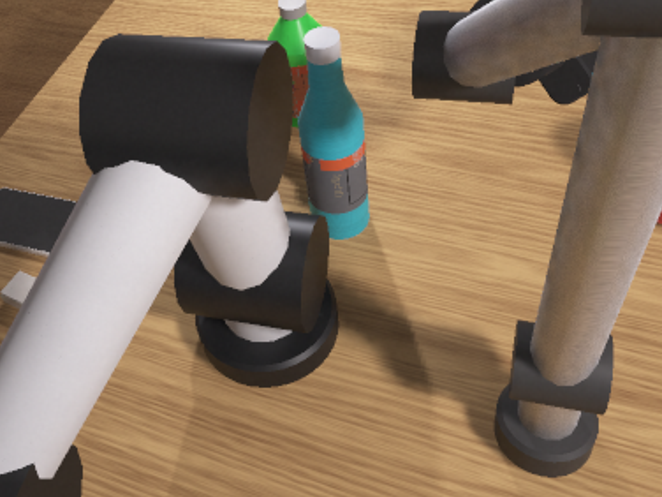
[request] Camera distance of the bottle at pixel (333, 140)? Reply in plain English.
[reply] The photo places the bottle at pixel (333, 140) at a depth of 716 millimetres.
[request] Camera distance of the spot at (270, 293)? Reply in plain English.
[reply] The photo places the spot at (270, 293) at a depth of 638 millimetres.
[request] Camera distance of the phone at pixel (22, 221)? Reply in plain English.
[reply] The photo places the phone at pixel (22, 221) at a depth of 862 millimetres.
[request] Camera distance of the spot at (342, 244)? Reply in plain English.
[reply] The photo places the spot at (342, 244) at a depth of 821 millimetres.
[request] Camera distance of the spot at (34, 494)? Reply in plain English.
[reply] The photo places the spot at (34, 494) at a depth of 527 millimetres.
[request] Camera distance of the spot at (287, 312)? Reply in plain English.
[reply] The photo places the spot at (287, 312) at a depth of 645 millimetres.
